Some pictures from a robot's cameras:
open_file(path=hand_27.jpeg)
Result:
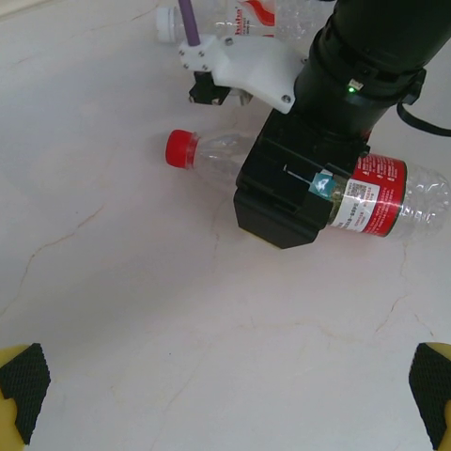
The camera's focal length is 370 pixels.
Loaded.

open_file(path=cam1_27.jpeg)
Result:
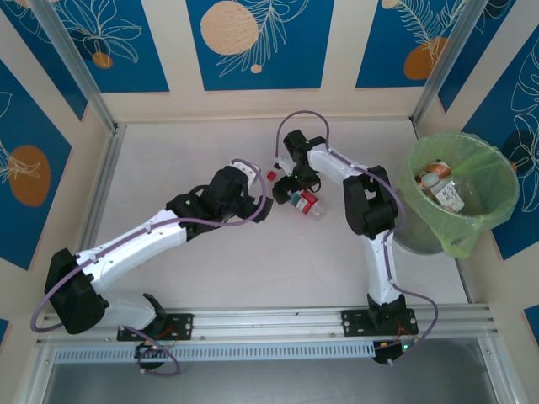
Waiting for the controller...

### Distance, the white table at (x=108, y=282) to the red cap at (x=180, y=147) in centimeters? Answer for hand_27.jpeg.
The white table at (x=108, y=282) and the red cap at (x=180, y=147) are 12.6 cm apart.

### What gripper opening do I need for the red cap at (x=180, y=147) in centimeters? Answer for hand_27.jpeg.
The breadth of the red cap at (x=180, y=147) is about 2.4 cm.

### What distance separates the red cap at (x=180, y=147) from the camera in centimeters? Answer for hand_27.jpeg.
The depth of the red cap at (x=180, y=147) is 30.7 cm.

